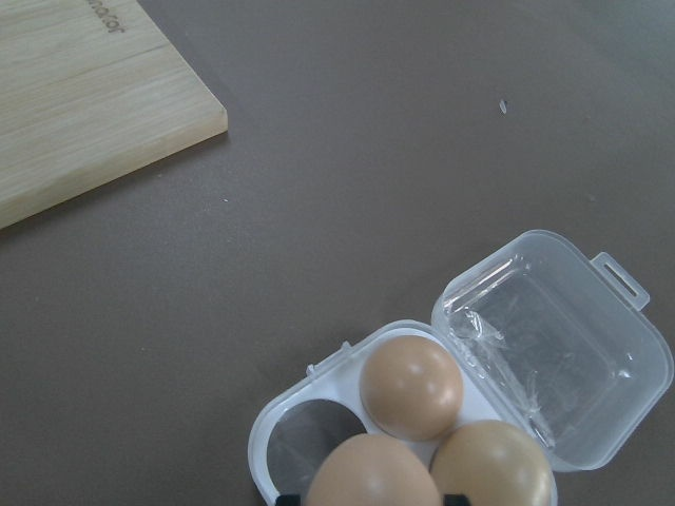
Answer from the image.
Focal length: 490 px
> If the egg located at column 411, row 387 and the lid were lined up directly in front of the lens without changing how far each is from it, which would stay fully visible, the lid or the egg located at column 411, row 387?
the egg
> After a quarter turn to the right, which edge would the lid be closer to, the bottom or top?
bottom
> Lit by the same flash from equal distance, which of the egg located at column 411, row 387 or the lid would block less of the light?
the egg
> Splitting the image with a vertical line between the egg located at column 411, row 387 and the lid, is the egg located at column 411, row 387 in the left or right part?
left
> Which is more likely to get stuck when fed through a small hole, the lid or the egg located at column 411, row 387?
the lid
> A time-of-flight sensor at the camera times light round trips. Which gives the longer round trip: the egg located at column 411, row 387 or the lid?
the lid
